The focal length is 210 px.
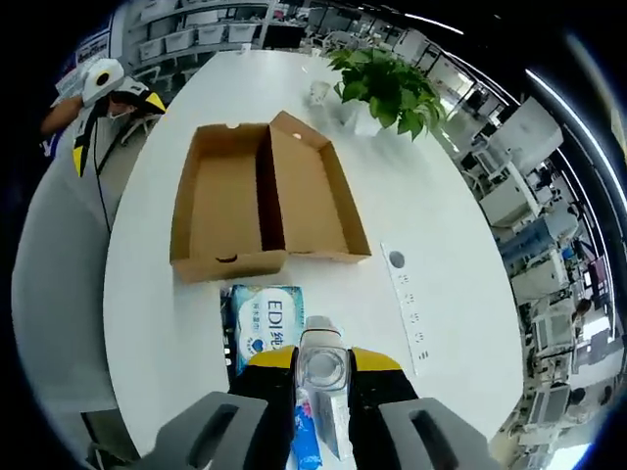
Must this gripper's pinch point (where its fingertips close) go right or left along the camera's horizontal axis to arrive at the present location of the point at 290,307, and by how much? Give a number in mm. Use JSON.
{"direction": "left", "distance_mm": 55}

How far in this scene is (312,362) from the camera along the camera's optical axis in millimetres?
97

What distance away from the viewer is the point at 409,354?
34.3 centimetres

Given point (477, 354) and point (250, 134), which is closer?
point (250, 134)

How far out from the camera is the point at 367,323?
34.4 centimetres

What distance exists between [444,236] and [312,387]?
559mm

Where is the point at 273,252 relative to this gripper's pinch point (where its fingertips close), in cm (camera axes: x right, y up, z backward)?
(-7.3, 5.5, -12.0)

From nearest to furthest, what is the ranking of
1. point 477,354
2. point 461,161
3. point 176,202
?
point 176,202, point 477,354, point 461,161

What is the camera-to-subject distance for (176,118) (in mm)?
399

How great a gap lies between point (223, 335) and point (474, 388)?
60.7 cm

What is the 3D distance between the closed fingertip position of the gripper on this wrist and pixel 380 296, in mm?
264

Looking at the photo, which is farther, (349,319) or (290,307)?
(349,319)

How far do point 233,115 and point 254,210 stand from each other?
0.364 metres

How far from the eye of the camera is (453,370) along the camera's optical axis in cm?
35.5

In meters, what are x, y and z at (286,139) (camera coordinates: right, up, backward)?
(-0.077, 0.228, -0.369)

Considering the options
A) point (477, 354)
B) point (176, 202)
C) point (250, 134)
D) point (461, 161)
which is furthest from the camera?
point (461, 161)

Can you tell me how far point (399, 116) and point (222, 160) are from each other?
1.616 ft

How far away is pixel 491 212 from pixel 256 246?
10.223 feet

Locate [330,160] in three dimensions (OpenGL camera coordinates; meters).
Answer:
(0.014, 0.209, -0.435)

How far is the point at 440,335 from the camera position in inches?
15.00

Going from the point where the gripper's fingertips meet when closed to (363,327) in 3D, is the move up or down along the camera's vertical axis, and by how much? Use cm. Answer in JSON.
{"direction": "down", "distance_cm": 7.6}

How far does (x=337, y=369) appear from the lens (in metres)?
0.096

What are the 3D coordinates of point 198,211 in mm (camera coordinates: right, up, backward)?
(-230, 74, -323)

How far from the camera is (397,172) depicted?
0.558m

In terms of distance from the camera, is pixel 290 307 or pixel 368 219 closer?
pixel 290 307

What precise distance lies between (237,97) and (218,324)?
693mm

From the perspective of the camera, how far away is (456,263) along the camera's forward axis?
48.7 centimetres
